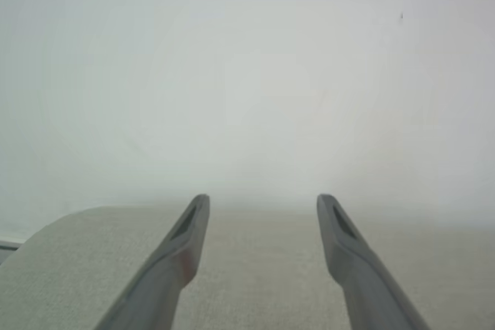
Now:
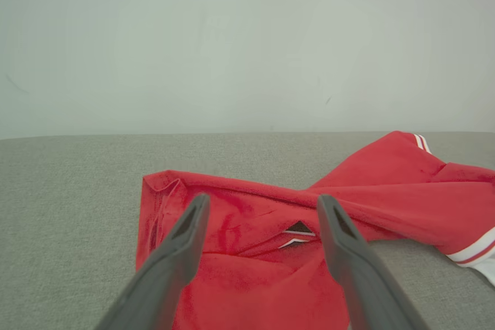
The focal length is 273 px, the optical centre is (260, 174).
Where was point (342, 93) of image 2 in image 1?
[494, 178]
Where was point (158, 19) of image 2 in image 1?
[283, 91]
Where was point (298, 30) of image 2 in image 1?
[449, 105]
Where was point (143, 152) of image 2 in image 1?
[254, 261]
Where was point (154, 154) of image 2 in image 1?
[267, 268]
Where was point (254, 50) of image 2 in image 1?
[387, 125]
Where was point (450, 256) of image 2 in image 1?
out of view
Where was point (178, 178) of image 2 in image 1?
out of view
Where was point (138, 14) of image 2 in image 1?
[262, 86]
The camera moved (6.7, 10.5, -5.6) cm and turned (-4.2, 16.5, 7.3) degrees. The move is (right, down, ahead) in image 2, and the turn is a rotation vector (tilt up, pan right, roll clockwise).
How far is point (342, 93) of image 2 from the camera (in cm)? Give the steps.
Same point in image 1: (494, 178)
Lens distortion: too large to triangulate
Estimated depth ≈ 58.7 cm
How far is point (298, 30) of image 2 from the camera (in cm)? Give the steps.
Same point in image 1: (449, 105)
Lens distortion: small
Without the rotation = (449, 105) rotated by (4.2, -16.5, -7.3) degrees = (343, 78)
Disparity in y = 78 - 30 = 48 px
Pixels from centre = 78 - 174 = -96 px
Depth = (focal length · move down - pixels from centre · move ahead) / disparity = (273 · 10.5 - (-96) · (-5.6)) / 48 = (2866.5 - 537.6) / 48 = 2328.9 / 48 = 48.5 cm
